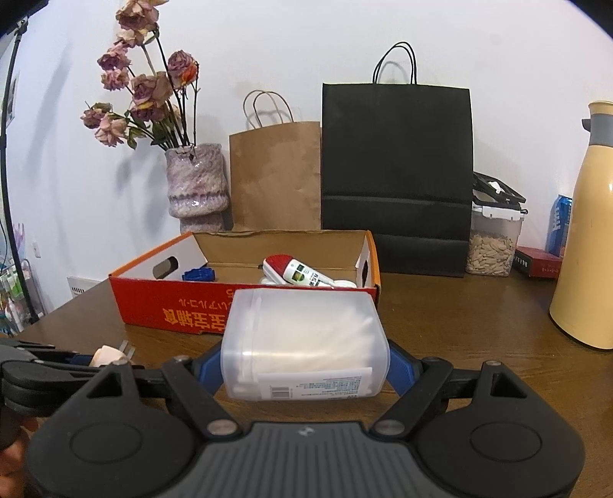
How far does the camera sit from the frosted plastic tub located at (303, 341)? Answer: 4.9in
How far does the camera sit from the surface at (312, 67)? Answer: 18.5in
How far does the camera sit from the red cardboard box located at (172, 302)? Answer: 11.5in
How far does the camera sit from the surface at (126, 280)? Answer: 11.5in
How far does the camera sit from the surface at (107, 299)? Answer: 15.7in
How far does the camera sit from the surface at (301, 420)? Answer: 7.8in
